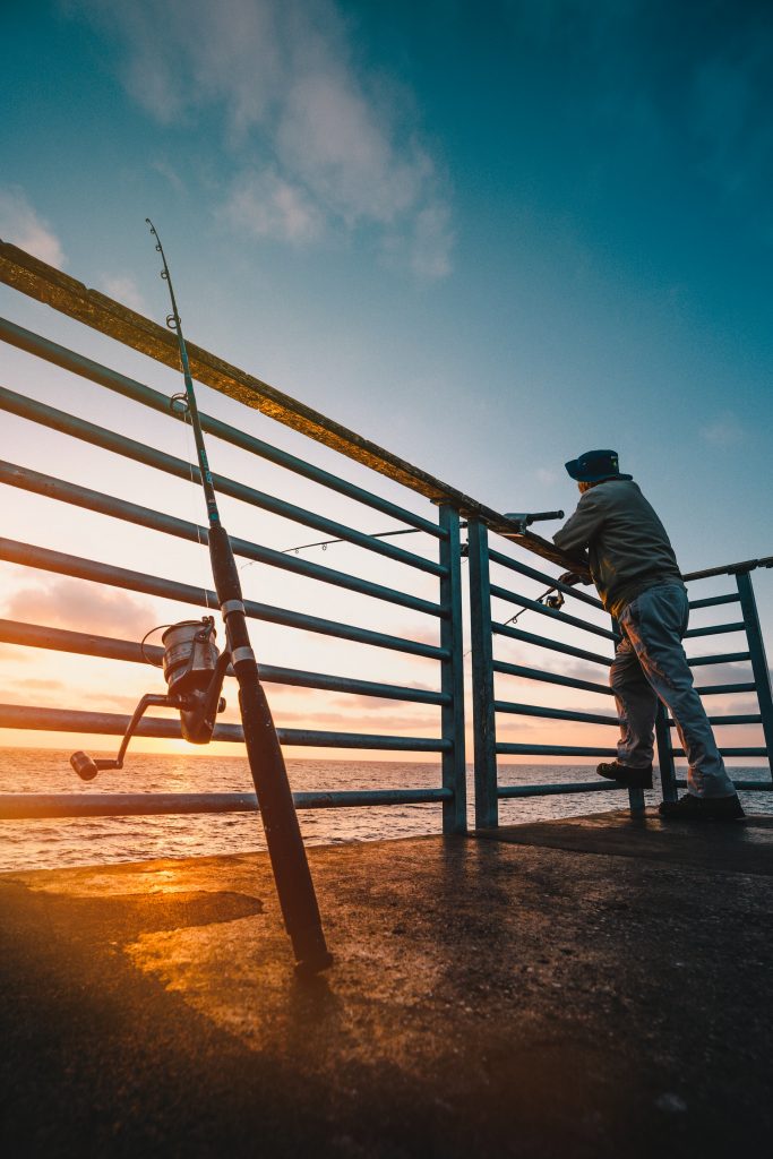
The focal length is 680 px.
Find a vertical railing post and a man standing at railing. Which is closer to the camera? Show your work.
Vertical railing post: pixel (452, 678), depth ≈ 235.0 cm
Man standing at railing: pixel (643, 635), depth ≈ 267.6 cm
Depths: 235.0 < 267.6
Closer to the camera: vertical railing post
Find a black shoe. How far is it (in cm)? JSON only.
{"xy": [703, 808], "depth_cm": 253.8}
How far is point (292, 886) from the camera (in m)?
1.036
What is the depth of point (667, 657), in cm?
262.7
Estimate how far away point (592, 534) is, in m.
2.902
